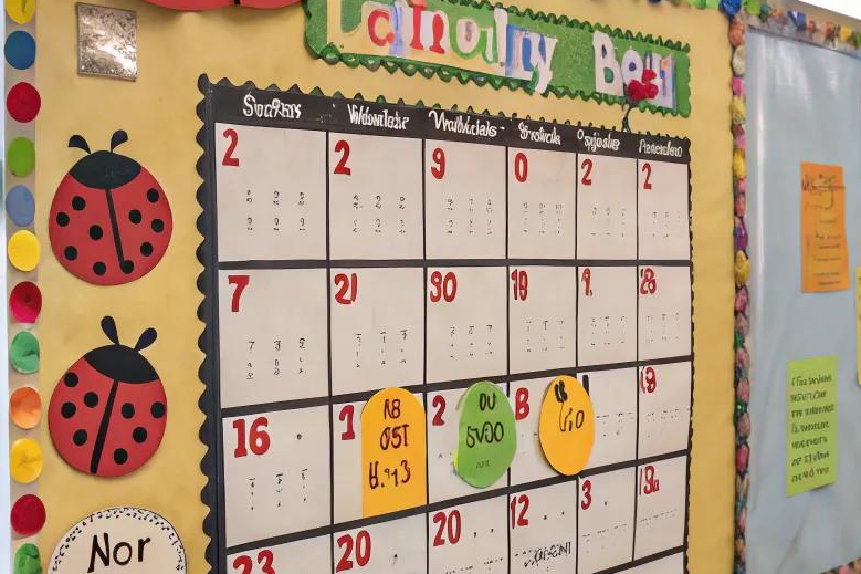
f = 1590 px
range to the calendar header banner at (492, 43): 7 ft
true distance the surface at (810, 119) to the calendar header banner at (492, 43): 3 ft
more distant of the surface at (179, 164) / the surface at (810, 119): the surface at (810, 119)
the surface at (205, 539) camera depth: 6 ft
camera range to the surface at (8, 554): 6 ft
